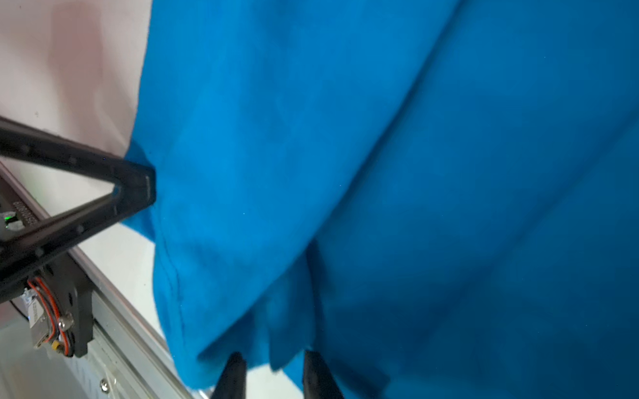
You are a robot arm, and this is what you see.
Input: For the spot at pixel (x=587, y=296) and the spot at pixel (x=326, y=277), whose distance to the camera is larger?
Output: spot at pixel (x=326, y=277)
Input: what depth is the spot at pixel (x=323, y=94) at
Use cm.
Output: 7.5
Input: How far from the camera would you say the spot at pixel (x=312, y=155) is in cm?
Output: 8.1
